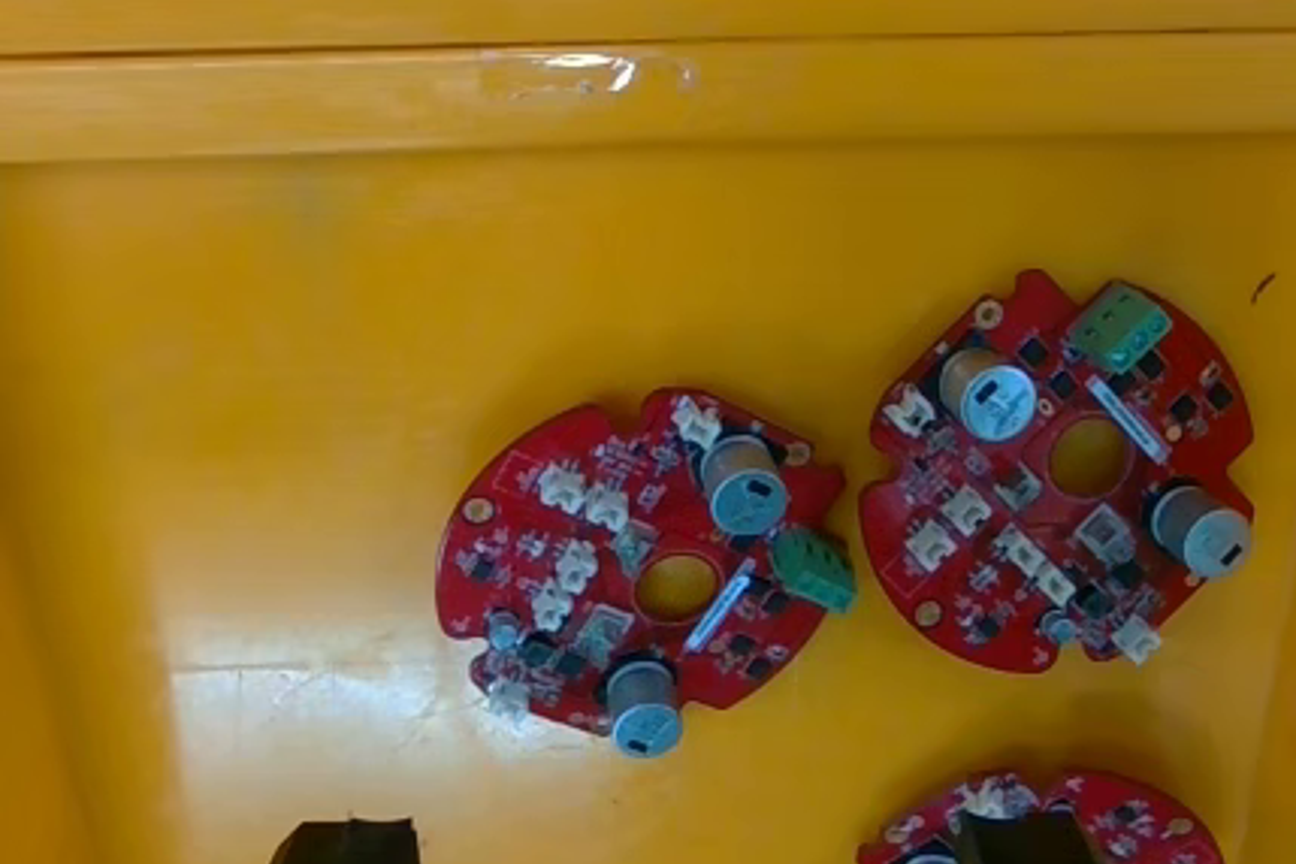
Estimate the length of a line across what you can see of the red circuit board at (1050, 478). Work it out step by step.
Physical size ~ 9.3 cm
Edges: (931, 639), (1176, 310)
Size in pixels = sqrt((1176 - 931)**2 + (639 - 310)**2) = 410 px
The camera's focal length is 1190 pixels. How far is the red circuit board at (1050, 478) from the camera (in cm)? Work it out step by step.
Distance from the camera = focal length * physical size / size in pixels = 1190 * 9.3 / 410 = 27.0 cm
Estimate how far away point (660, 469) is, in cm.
25.5
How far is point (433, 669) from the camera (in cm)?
28.4
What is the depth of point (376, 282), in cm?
25.0
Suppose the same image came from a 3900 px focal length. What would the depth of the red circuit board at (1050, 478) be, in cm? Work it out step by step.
Distance from the camera = focal length * physical size / size in pixels = 3900 * 9.3 / 410 = 88.5 cm
